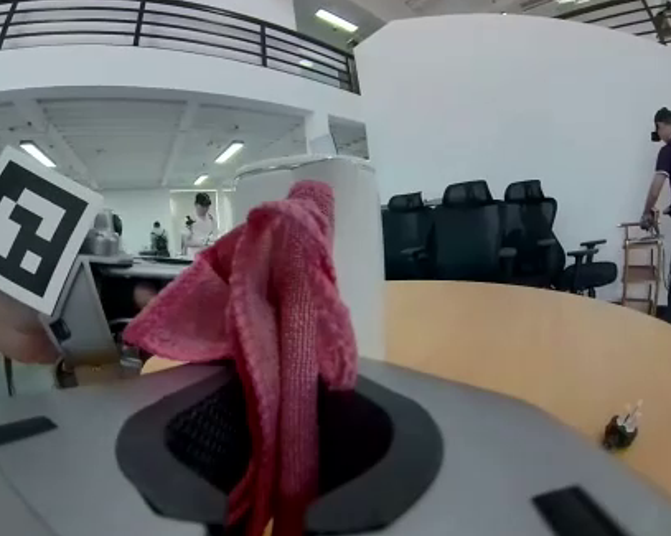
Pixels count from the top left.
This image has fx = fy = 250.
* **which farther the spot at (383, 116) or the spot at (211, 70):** The spot at (383, 116)
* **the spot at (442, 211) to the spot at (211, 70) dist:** 2.6 metres
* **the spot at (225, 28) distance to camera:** 2.0 metres
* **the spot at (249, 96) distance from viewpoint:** 2.2 metres
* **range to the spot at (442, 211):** 1.9 metres
